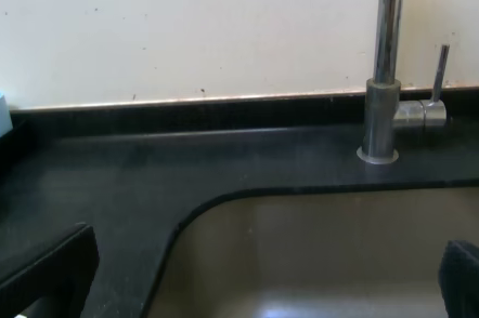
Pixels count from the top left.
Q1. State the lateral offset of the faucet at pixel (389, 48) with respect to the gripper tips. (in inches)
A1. The arm's lateral step to align the jaws with the faucet at pixel (389, 48) is 4.7 inches right.

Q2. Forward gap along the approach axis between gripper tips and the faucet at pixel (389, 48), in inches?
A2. The fingertips would draw even with the faucet at pixel (389, 48) after a forward move of 11.6 inches.

